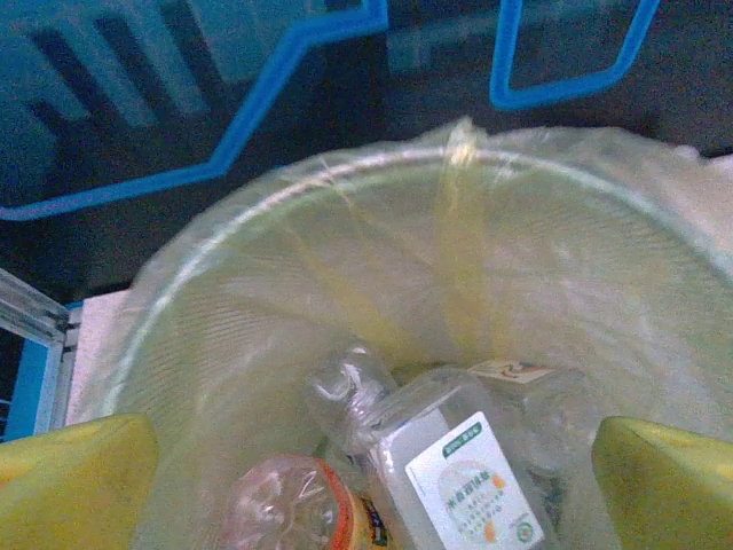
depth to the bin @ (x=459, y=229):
24 centimeters.
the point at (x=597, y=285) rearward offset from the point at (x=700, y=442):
14 centimeters.
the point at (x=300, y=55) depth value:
34 centimeters.
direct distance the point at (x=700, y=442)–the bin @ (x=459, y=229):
17 centimeters.
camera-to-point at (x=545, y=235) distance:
22 centimeters.
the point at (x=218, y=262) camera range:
21 centimeters.
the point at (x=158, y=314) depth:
19 centimeters.
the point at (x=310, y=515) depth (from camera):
22 centimeters.
